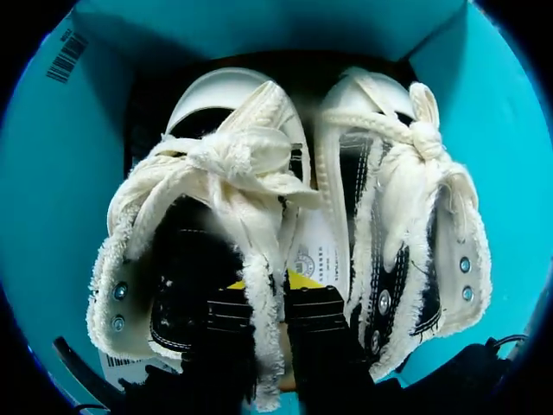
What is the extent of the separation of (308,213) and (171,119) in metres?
0.12

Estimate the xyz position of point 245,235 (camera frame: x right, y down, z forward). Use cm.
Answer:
(-1.1, 1.0, 6.1)

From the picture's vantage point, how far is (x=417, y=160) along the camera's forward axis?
62 mm

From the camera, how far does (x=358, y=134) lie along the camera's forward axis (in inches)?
3.31

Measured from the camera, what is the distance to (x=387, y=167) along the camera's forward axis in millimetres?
71

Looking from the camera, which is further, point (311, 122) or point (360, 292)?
point (311, 122)

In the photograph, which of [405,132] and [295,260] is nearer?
[405,132]

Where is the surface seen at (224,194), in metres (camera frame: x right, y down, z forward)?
(-0.018, -0.004, 0.060)

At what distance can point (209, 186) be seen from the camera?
61 mm

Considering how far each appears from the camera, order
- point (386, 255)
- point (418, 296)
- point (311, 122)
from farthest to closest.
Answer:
point (311, 122)
point (386, 255)
point (418, 296)

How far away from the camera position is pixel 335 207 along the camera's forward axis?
4.07 inches

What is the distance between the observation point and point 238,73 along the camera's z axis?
0.269 feet

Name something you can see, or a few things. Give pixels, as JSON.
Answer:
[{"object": "teal shoebox", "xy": [51, 173]}]

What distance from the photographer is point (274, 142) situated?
0.07 metres

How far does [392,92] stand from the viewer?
77 millimetres

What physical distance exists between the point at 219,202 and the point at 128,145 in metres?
0.11

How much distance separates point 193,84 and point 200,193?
0.245 feet
